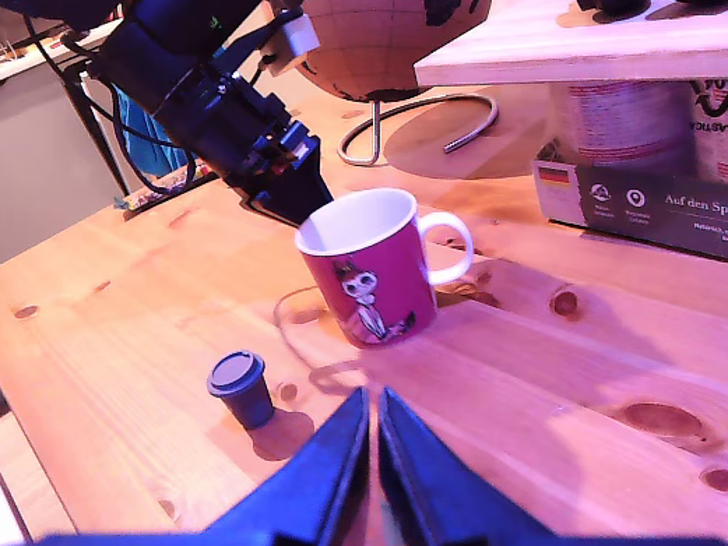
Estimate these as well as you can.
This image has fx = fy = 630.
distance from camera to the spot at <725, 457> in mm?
291
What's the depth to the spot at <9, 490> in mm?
430
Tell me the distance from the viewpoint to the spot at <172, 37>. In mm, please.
385
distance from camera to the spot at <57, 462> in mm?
446
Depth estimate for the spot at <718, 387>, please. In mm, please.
325
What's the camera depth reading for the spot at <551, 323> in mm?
404
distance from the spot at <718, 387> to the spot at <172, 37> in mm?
363
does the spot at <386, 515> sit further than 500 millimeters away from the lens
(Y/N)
N
